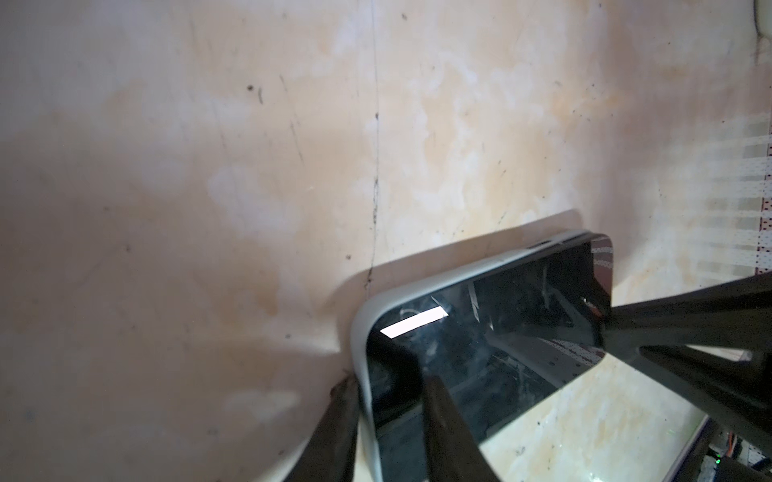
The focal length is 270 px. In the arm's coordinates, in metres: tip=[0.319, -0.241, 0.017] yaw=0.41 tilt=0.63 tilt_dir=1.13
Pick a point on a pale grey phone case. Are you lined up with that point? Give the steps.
Pale grey phone case: pixel (359, 333)
Going straight down, the gripper lands at: (389, 395)
Error right in the image: about -0.011 m
Error up in the image: about 0.022 m
Image right, in the arm's axes = (cos(yaw), sin(yaw)) = (cos(0.41), sin(0.41)) = (0.917, 0.399)
Image up, in the arm's axes = (-sin(yaw), cos(yaw)) = (-0.399, 0.917)
Move = error right * image right + error up * image up = -0.011 * (0.917, 0.399) + 0.022 * (-0.399, 0.917) = (-0.019, 0.016) m
Target = tip + move = (0.319, -0.241) + (-0.019, 0.016) = (0.300, -0.225) m
Distance to move = sqrt((-0.019)^2 + 0.016^2) = 0.025 m
Lined up (within 0.02 m)? 0.025 >= 0.02, so no
